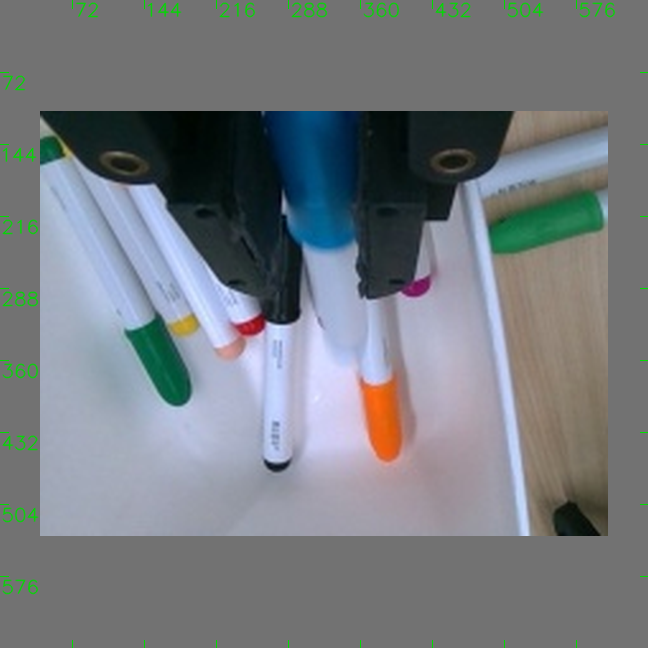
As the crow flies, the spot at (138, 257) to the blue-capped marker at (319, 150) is 18.7 centimetres.
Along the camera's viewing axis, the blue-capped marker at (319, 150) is 8.8 centimetres out.
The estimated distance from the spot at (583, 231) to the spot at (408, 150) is 17.4 centimetres.
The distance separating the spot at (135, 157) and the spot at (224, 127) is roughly 1.3 centimetres.
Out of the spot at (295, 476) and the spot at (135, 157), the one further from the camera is the spot at (295, 476).
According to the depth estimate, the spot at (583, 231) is 21.3 centimetres from the camera.
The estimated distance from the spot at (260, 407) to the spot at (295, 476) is 3.9 centimetres.
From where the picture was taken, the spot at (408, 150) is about 6.7 centimetres away.
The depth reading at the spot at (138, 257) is 25.6 centimetres.
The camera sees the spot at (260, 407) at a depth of 29.0 centimetres.
